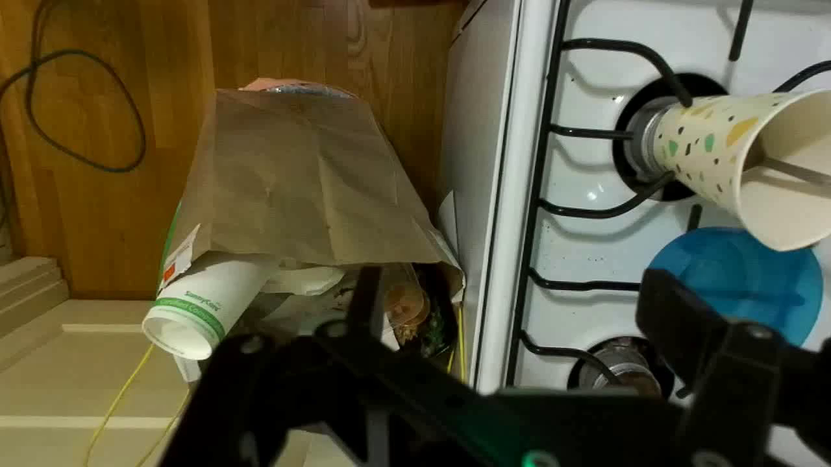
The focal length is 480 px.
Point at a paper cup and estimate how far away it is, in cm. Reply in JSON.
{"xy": [200, 305], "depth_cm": 39.0}
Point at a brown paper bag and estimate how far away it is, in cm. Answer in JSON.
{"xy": [301, 195], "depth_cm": 49.1}
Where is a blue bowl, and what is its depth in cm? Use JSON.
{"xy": [757, 283], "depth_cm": 36.3}
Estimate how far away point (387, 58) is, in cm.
125.3
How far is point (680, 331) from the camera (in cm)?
13.4
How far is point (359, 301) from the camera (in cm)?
13.1
